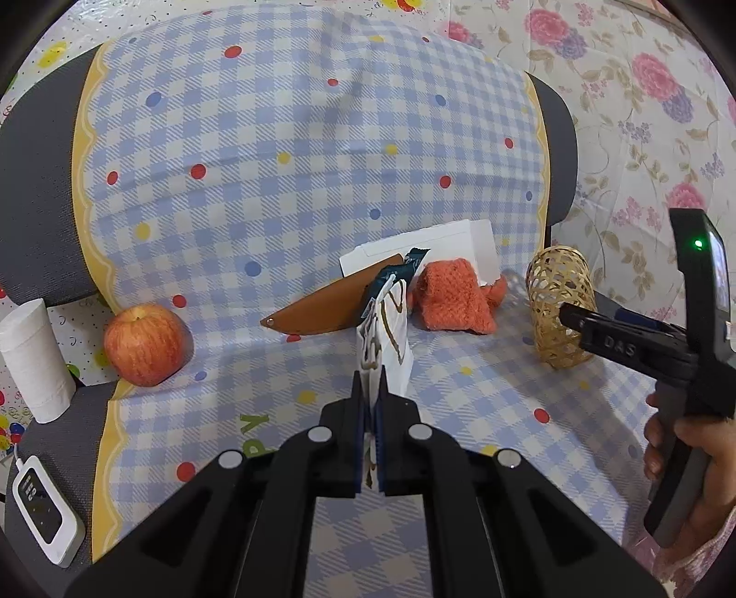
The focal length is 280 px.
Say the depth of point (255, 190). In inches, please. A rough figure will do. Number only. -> 8
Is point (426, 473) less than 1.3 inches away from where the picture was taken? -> no
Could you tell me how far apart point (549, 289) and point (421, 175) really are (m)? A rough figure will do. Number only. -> 0.17
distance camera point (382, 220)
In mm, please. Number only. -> 279
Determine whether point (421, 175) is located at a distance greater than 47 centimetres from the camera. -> no
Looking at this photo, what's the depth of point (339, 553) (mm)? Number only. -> 106
